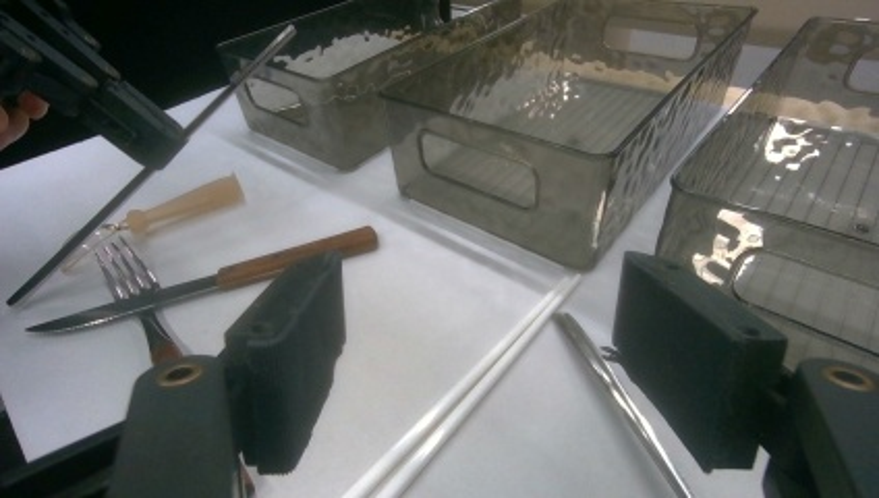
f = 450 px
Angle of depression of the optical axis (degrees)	42
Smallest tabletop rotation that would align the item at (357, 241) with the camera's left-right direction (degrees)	18
